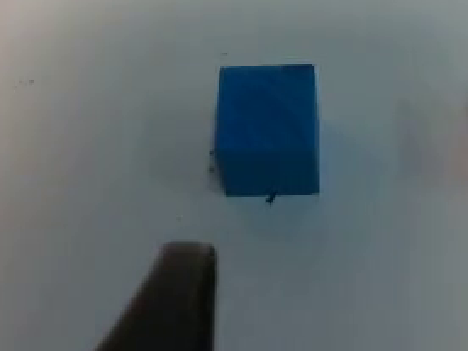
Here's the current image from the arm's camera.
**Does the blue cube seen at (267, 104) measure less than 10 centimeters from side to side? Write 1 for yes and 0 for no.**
1

